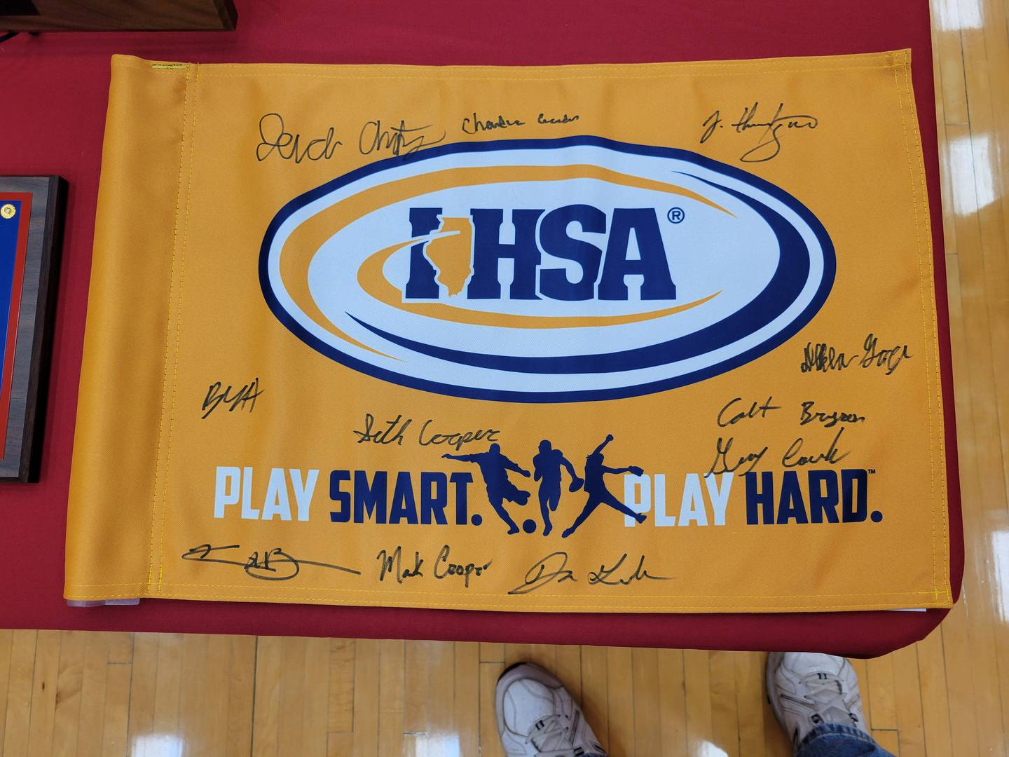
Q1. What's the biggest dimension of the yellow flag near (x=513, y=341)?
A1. That's around 0.505 meters.

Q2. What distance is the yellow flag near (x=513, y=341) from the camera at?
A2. Somewhere near 0.487 meters.

